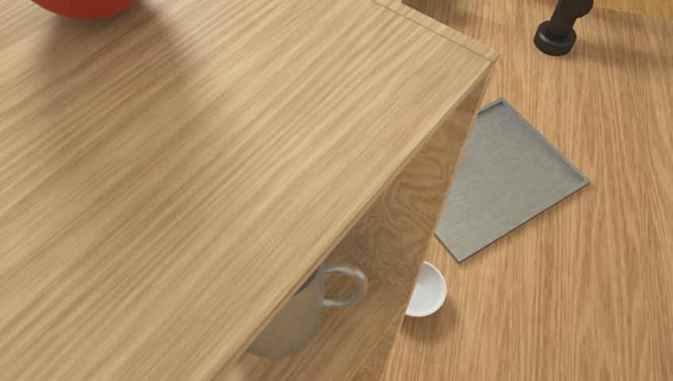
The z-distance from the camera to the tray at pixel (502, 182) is 1008 mm.
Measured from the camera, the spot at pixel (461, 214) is 966 mm away.
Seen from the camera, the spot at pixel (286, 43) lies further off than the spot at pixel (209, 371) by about 94 mm.
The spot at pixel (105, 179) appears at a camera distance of 241 mm.
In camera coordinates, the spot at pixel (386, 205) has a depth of 449 mm.
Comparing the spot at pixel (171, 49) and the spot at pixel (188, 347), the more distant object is the spot at pixel (171, 49).
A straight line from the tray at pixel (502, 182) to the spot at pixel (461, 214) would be 107 mm long.
